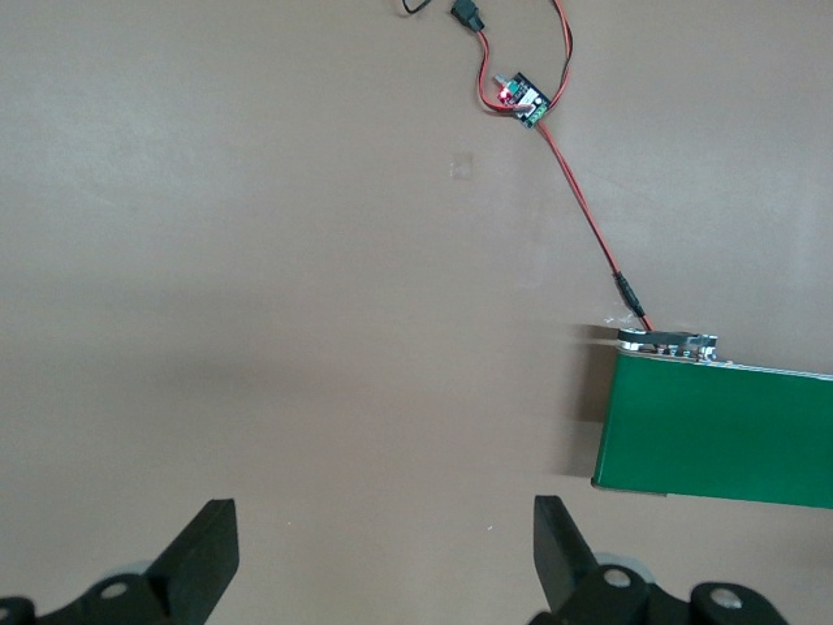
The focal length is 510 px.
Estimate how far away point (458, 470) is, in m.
0.616
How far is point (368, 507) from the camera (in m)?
0.621
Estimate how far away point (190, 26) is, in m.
0.522
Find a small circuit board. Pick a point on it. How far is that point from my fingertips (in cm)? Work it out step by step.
Where the fingertips would meet: at (389, 508), depth ≈ 16.4 cm
Small circuit board: at (518, 91), depth ≈ 53.4 cm
Forward = object depth − fingertip depth = 53.4 − 16.4 = 37.0 cm
Right of the fingertips ≈ 11.5 cm
Down from the fingertips ≈ -30.3 cm
Straight-line distance = √(forward² + right² + down²) = √(37.0² + 11.5² + (-30.3)²) = 49.2 cm
